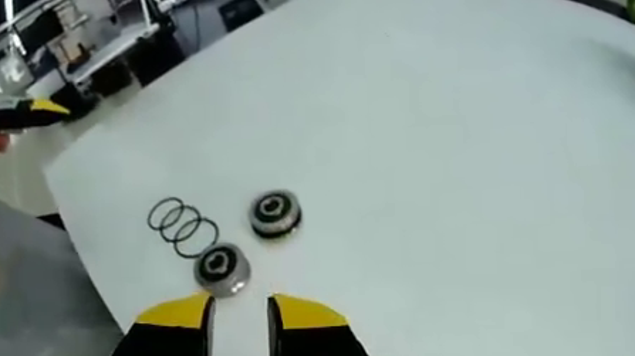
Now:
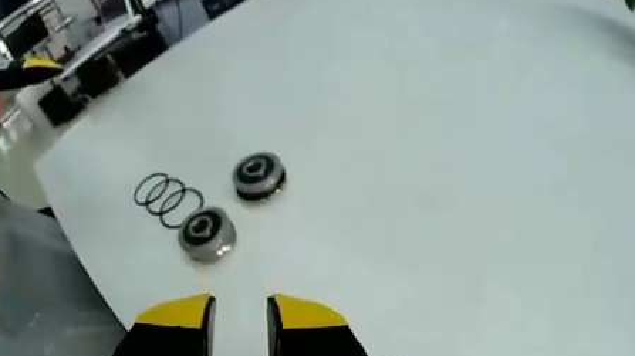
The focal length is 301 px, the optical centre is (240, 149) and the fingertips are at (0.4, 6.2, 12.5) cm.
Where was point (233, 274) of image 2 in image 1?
[246, 306]
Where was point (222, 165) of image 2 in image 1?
[237, 196]
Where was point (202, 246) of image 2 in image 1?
[218, 282]
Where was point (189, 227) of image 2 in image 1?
[205, 262]
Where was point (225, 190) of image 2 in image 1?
[240, 224]
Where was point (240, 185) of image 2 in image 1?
[257, 222]
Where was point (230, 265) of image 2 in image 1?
[244, 299]
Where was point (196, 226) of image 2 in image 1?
[212, 261]
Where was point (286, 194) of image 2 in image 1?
[301, 232]
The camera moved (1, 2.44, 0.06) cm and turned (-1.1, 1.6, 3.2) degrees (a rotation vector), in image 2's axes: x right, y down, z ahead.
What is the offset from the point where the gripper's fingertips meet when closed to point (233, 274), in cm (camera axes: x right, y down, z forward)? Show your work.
Match in image 1: (246, 306)
Lens distortion: too large to triangulate
Depth ≈ 19.5 cm
Right of the camera ≈ -0.5 cm
Down from the camera ≈ 8.6 cm
Offset = (right, down, depth) - fingertips = (-0.5, 8.6, 19.5) - (0.4, 6.2, 12.5) = (-0.9, 2.4, 7.0) cm
Would closing now pinch that exact spot? no
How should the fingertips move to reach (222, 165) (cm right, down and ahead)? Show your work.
Match in image 1: (237, 196)
Lens distortion: small
Without the rotation = (237, 196) rotated by (1.1, -1.6, -3.2) degrees = (231, 190)
Parallax in y = 190 - 165 = 25 px
Pixels from centre = 190 - 149 = 41 px
Depth = (focal length × move down - pixels from centre × move ahead) / parallax = (301 × 2.44 - 41 × 0.06) / 25 = (734.44 - 2.46) / 25 = 731.98 / 25 = 29.3 cm
Right of the camera = (x - centre x) × depth / focal length = (222 - 240) × 29.3 / 301 = -1.8 cm
Down from the camera = (y - centre y) × depth / focal length = (165 - 149) × 29.3 / 301 = 1.6 cm
Offset = (right, down, depth) - fingertips = (-1.8, 1.6, 29.3) - (0.4, 6.2, 12.5) = (-2.2, -4.6, 16.8) cm
Would closing now pinch that exact spot? no
